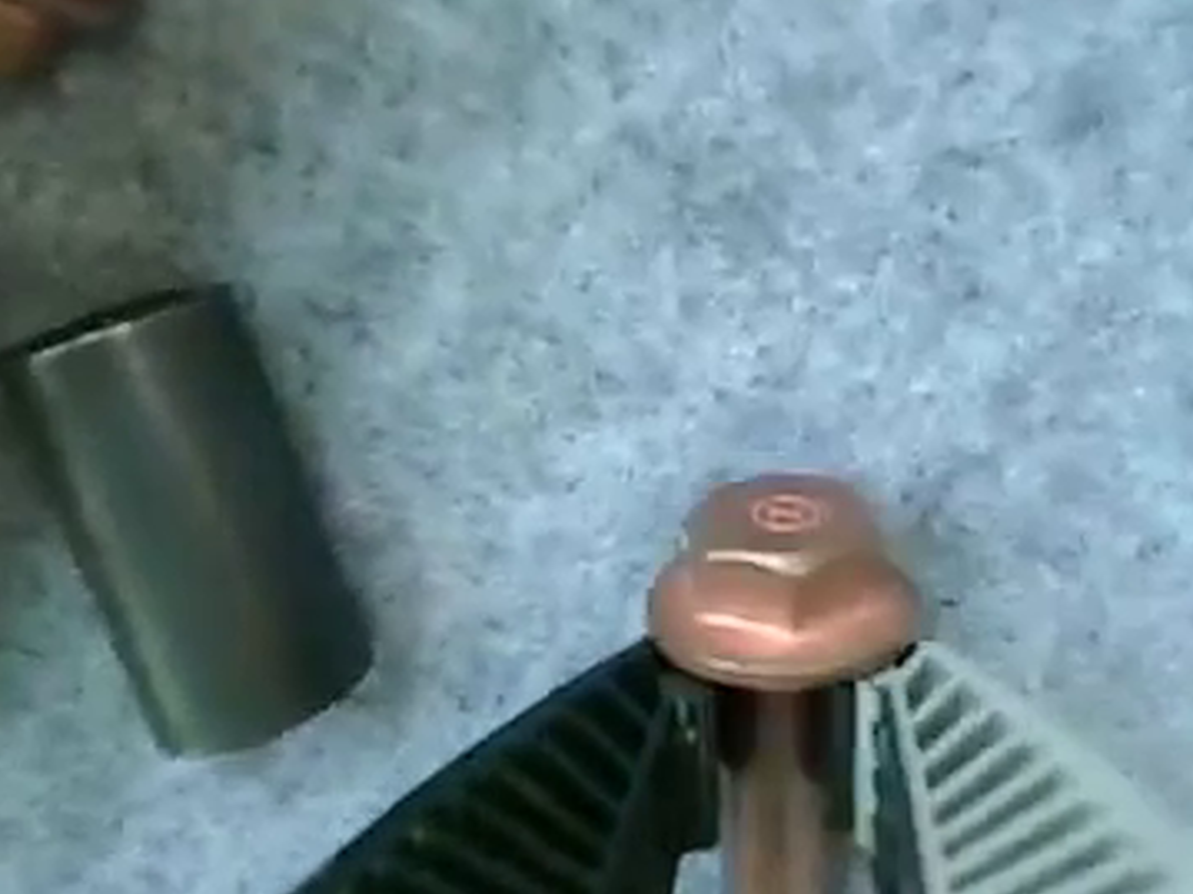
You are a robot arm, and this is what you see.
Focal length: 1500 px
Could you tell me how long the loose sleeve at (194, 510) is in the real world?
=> Looks like 3.3 cm.
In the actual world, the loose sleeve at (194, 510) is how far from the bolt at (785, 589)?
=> About 4.1 cm apart.
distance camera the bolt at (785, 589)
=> Roughly 10.7 cm from the viewpoint.
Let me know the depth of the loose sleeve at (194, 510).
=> It's 10.5 cm away.
